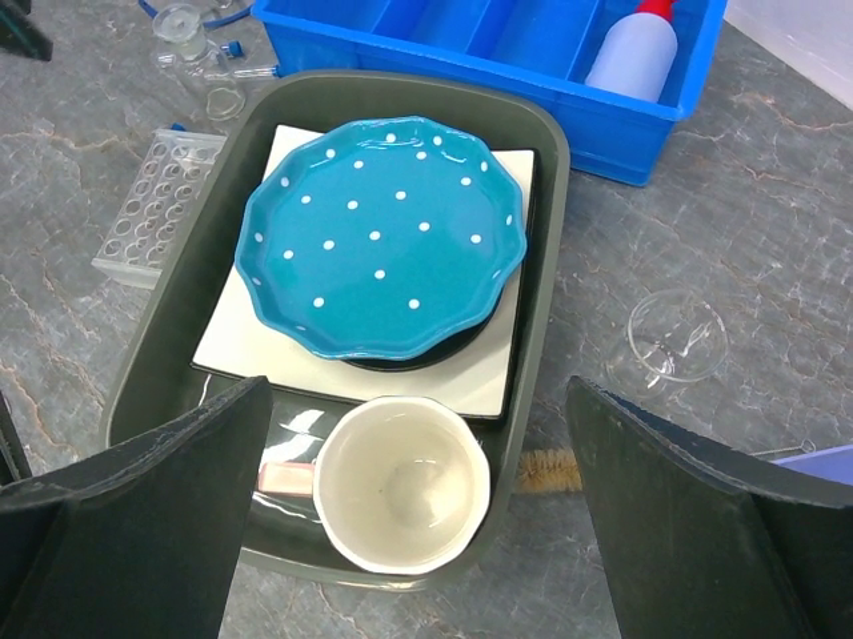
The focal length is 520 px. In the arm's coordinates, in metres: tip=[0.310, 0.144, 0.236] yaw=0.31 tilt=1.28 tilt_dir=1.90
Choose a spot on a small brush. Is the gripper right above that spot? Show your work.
Small brush: at (547, 471)
Going straight down, the gripper lands at: (438, 480)
Gap right in the image ≈ 0.070 m
Gap up in the image ≈ 0.003 m
Image right, in the arm's axes = (cos(yaw), sin(yaw)) = (cos(0.31), sin(0.31)) = (0.952, 0.305)
Image up, in the arm's axes = (-sin(yaw), cos(yaw)) = (-0.305, 0.952)
Move = gap right × image right + gap up × image up = 0.070 × (0.952, 0.305) + 0.003 × (-0.305, 0.952) = (0.066, 0.024) m
Target = tip + move = (0.310, 0.144) + (0.066, 0.024) = (0.376, 0.168) m
Distance to move = √(0.066² + 0.024²) = 0.070 m
Lined up (within 0.02 m)? 0.070 ≥ 0.02, so no
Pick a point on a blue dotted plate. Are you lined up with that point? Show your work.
Blue dotted plate: at (383, 242)
Going straight down, the gripper lands at: (438, 480)
Gap right in the image ≈ -0.033 m
Gap up in the image ≈ 0.155 m
Image right, in the arm's axes = (cos(yaw), sin(yaw)) = (cos(0.31), sin(0.31)) = (0.952, 0.305)
Image up, in the arm's axes = (-sin(yaw), cos(yaw)) = (-0.305, 0.952)
Move = gap right × image right + gap up × image up = -0.033 × (0.952, 0.305) + 0.155 × (-0.305, 0.952) = (-0.079, 0.137) m
Target = tip + move = (0.310, 0.144) + (-0.079, 0.137) = (0.231, 0.281) m
Distance to move = √((-0.079)² + 0.137²) = 0.158 m
Lined up (within 0.02 m)? 0.158 ≥ 0.02, so no
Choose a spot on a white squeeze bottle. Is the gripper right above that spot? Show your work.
White squeeze bottle: at (632, 65)
Going straight down, the gripper lands at: (438, 480)
Gap right in the image ≈ 0.159 m
Gap up in the image ≈ 0.300 m
Image right, in the arm's axes = (cos(yaw), sin(yaw)) = (cos(0.31), sin(0.31)) = (0.952, 0.305)
Image up, in the arm's axes = (-sin(yaw), cos(yaw)) = (-0.305, 0.952)
Move = gap right × image right + gap up × image up = 0.159 × (0.952, 0.305) + 0.300 × (-0.305, 0.952) = (0.060, 0.334) m
Target = tip + move = (0.310, 0.144) + (0.060, 0.334) = (0.370, 0.478) m
Distance to move = √(0.060² + 0.334²) = 0.339 m
Lined up (within 0.02 m)? 0.339 ≥ 0.02, so no
